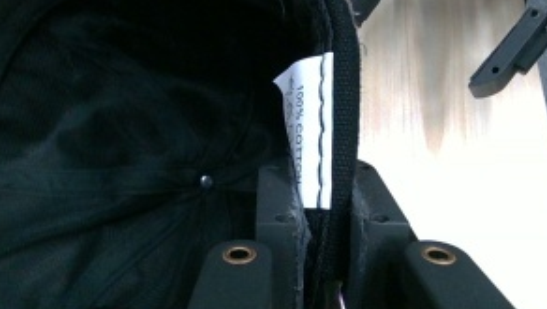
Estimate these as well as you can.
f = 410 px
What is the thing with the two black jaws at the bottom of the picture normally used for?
Gripping and holding objects
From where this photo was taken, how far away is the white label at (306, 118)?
~93 millimetres
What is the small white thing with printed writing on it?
It is a fabric label sewn into the dark cloth item.
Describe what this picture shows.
A black gripper is pinching the edge of a dark cloth item, which looks like the inside of a cap, with a white tag, above a pale wood-look surface.
